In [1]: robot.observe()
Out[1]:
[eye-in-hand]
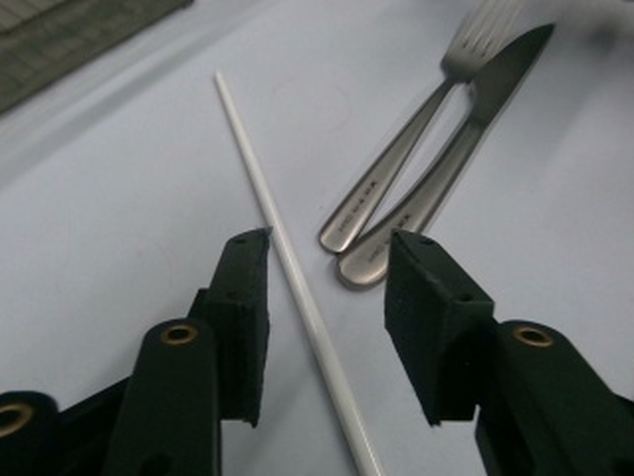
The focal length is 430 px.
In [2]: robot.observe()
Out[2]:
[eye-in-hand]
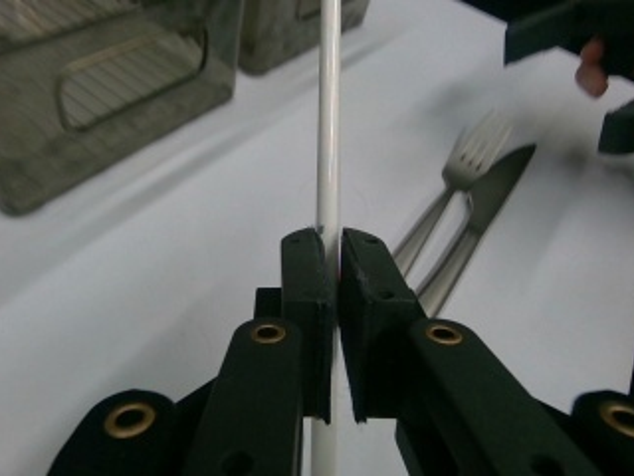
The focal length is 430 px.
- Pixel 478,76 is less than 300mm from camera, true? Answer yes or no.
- No
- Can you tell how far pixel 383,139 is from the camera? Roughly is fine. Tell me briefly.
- Along the camera's viewing axis, pixel 383,139 is 284mm out.
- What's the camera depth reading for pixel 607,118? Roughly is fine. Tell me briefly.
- In this image, the depth of pixel 607,118 is roughly 196mm.
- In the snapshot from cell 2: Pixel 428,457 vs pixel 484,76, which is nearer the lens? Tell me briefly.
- From the camera's viewpoint, the closer of pixel 428,457 and pixel 484,76 is pixel 428,457.
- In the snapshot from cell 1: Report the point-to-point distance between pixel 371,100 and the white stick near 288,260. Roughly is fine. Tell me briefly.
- Straight-line distance, pixel 371,100 to the white stick near 288,260: 101mm.
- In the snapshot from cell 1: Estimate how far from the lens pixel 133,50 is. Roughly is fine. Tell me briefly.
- The estimated depth of pixel 133,50 from the camera is 210mm.
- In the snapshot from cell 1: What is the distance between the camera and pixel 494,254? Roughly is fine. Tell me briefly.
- Pixel 494,254 has a depth from the camera of 180mm.
